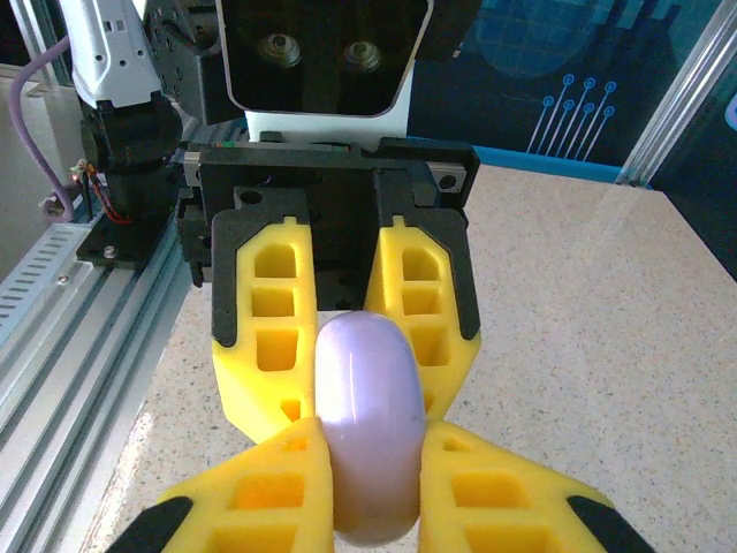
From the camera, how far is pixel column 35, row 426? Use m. 0.342 metres
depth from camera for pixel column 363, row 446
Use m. 0.079 metres
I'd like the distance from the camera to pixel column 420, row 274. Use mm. 132 millimetres
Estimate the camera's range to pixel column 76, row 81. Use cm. 40.6 centimetres
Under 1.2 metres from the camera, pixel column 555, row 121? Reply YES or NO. YES
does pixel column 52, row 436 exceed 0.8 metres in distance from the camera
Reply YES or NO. NO
